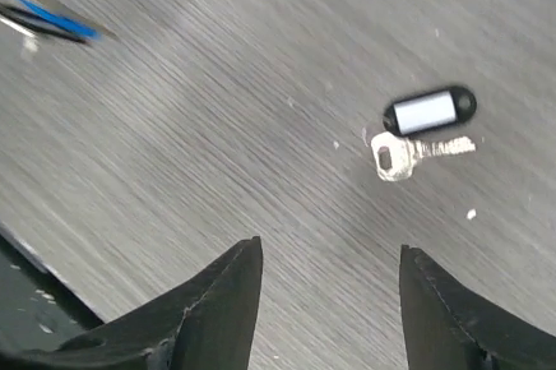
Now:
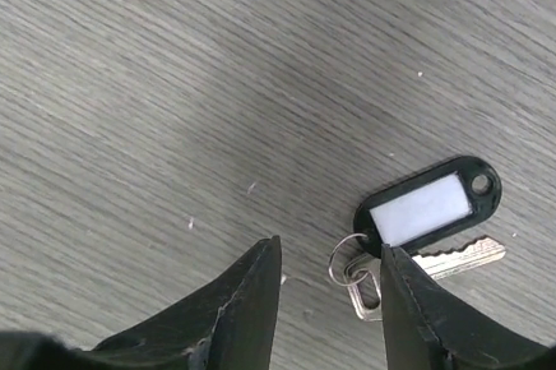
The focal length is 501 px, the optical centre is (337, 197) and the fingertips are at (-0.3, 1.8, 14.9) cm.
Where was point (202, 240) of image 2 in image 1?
[295, 113]
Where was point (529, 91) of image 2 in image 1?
[502, 52]
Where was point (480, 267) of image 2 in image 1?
[458, 158]
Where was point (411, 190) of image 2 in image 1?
[421, 99]
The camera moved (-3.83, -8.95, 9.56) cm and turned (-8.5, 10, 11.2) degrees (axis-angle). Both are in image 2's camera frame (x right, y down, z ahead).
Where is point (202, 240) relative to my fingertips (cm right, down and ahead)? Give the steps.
Same point in image 1: (295, 113)
Lens distortion: small
Without the rotation = (295, 113) rotated by (8.5, -10, -11.2) degrees = (177, 50)
Parallax in y = 50 - 240 = -190 px
Pixels from centre = 50 - 197 = -147 px
Depth = (focal length * move down - pixels from centre * move ahead) / parallax = (501 * (-8.95) - (-147) * 9.56) / (-190) = (-4483.95 - (-1405.32)) / (-190) = -3078.63 / (-190) = 16.2 cm
Right of the camera = (x - centre x) * depth / focal length = (202 - 337) * 16.2 / 501 = -4.4 cm
Down from the camera = (y - centre y) * depth / focal length = (240 - 197) * 16.2 / 501 = 1.4 cm
Offset = (right, down, depth) - fingertips = (-4.4, 1.4, 16.2) - (-0.3, 1.8, 14.9) = (-4.1, -0.4, 1.3) cm
Between the fingers? maybe
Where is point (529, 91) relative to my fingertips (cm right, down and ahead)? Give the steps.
Same point in image 1: (502, 52)
Lens distortion: small
Without the rotation = (502, 52) rotated by (8.5, -10, -11.2) degrees = (378, -48)
Parallax in x = 378 - 529 = -151 px
Pixels from centre = 378 - 337 = 41 px
Depth = (focal length * move right - pixels from centre * move ahead) / parallax = (501 * (-3.83) - 41 * 9.56) / (-151) = (-1918.83 - 391.96) / (-151) = -2310.79 / (-151) = 15.3 cm
Right of the camera = (x - centre x) * depth / focal length = (529 - 337) * 15.3 / 501 = 5.9 cm
Down from the camera = (y - centre y) * depth / focal length = (91 - 197) * 15.3 / 501 = -3.2 cm
Offset = (right, down, depth) - fingertips = (5.9, -3.2, 15.3) - (-0.3, 1.8, 14.9) = (6.2, -5.0, 0.4) cm
Between the fingers? no
